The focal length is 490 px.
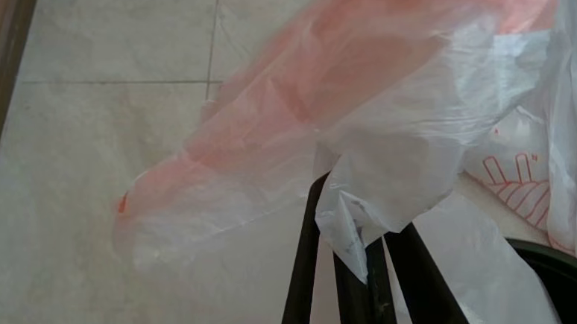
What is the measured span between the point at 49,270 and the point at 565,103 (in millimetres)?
702

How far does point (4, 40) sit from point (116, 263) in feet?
1.35

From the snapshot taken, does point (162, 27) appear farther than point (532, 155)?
Yes

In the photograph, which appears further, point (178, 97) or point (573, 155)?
point (178, 97)

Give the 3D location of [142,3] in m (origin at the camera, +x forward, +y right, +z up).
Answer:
(0.846, -0.242, 0.263)

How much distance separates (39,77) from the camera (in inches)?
31.35

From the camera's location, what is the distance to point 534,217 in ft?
1.97

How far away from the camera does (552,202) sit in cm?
57.8

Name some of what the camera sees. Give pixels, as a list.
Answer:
- new bag [428, 119]

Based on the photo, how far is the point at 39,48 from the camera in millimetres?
820

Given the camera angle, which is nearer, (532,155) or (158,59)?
(532,155)

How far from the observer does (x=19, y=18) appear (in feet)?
2.70

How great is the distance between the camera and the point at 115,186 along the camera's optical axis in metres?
0.70

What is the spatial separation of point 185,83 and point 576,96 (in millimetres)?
547

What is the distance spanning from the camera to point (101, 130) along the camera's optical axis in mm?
746

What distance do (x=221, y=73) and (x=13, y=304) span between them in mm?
438

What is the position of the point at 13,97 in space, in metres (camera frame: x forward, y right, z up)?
(0.784, -0.429, 0.098)

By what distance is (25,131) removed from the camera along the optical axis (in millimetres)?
756
